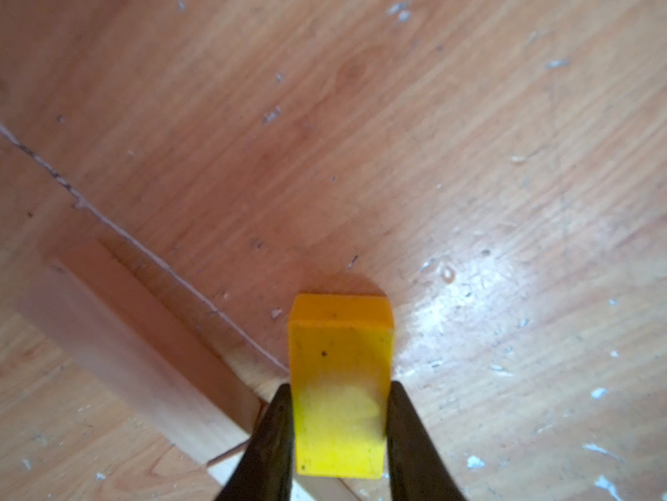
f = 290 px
> In this image, is the yellow block at x=341, y=354 less than 5.7 centimetres from the tips of the fingers?
yep
